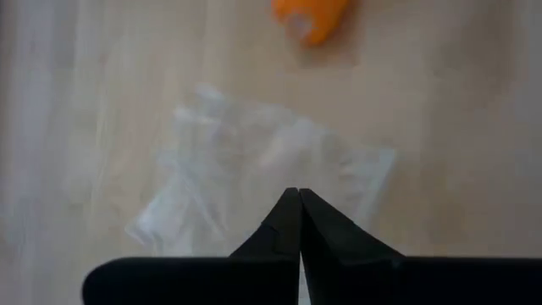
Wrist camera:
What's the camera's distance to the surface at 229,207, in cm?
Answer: about 21.6 centimeters
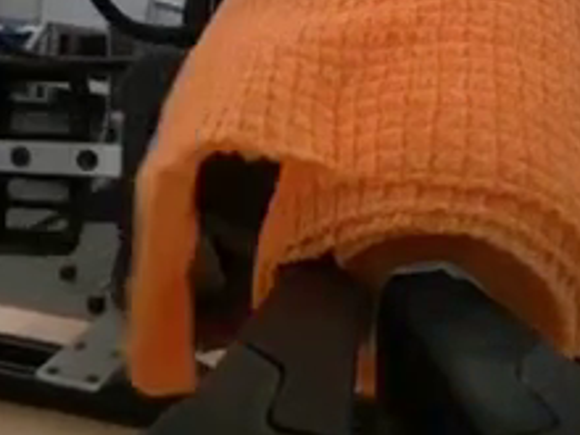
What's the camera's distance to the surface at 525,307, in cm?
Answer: about 10.5 centimeters
